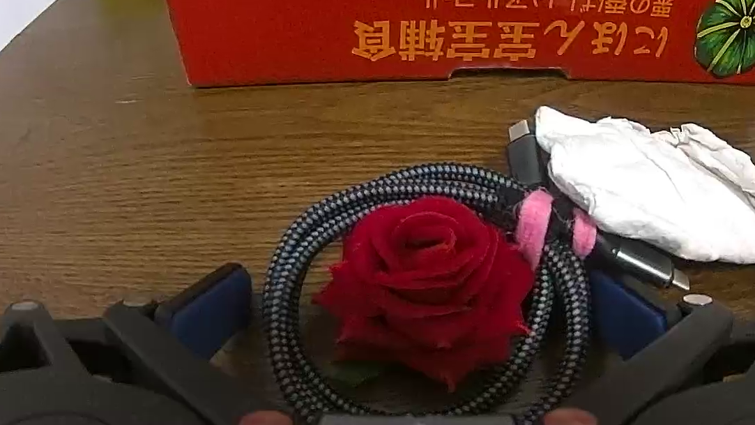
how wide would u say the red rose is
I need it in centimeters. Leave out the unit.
4.7
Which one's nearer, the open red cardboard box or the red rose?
red rose
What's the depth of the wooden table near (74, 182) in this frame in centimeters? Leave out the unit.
19.3
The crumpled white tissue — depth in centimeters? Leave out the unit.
15.2
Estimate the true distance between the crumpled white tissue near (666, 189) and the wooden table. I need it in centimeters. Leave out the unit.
23.4
